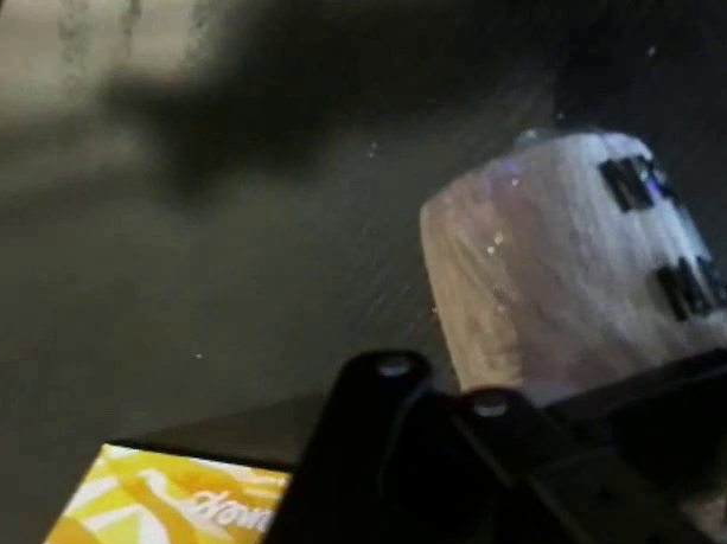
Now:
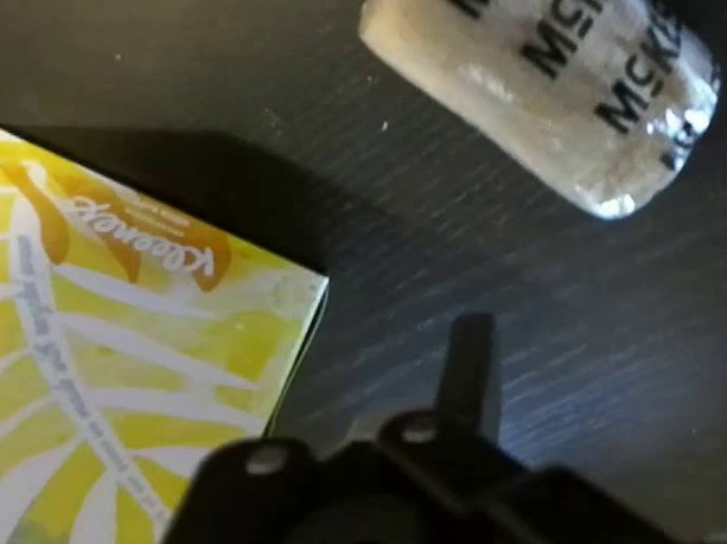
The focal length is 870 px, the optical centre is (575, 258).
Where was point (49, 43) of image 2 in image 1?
[136, 362]
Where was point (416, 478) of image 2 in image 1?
on the gripper
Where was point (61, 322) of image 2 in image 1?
out of view
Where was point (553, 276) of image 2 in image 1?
hidden
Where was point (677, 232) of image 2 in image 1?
out of view
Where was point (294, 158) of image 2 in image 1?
hidden
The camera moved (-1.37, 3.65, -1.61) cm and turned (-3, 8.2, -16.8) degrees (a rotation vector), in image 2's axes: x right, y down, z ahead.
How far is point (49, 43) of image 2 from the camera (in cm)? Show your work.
Same point in image 1: (136, 362)
Lens distortion: small
Without the rotation = (136, 362) rotated by (3, -8.2, 16.8) degrees = (-37, 162)
Parallax in y = 162 - 43 = 119 px
Pixels from centre = 162 - 258 = -96 px
Depth = (focal length * move down - pixels from centre * move ahead) / parallax = (870 * 3.65 - (-96) * (-1.61)) / 119 = (3175.5 - 154.56) / 119 = 3020.94 / 119 = 25.4 cm
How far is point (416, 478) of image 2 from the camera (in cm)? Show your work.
Same point in image 1: it moves with the camera, so can't triangulate
Estimated depth ~ 10.6 cm
